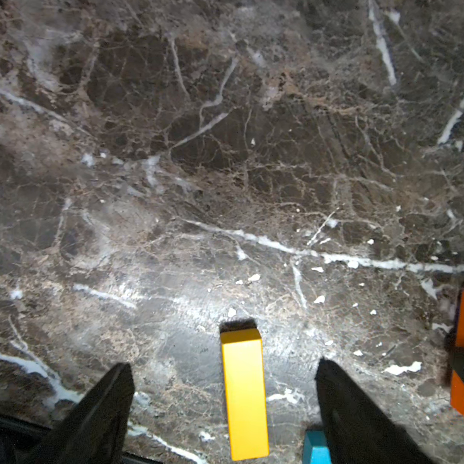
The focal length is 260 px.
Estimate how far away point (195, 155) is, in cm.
18.3
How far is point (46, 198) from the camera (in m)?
0.180
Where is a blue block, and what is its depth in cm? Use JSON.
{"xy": [313, 435], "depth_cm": 21.1}
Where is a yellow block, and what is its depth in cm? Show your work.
Position in the image: (241, 343)
Endpoints: (226, 396), (265, 392)
Apparent size = √((265 − 226)² + (396 − 392)²) = 39 px
Physical size ≈ 2.8 cm
Distance = focal length × physical size / apparent size = 260 × 2.8 / 39 = 18.7 cm
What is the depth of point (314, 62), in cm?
18.0
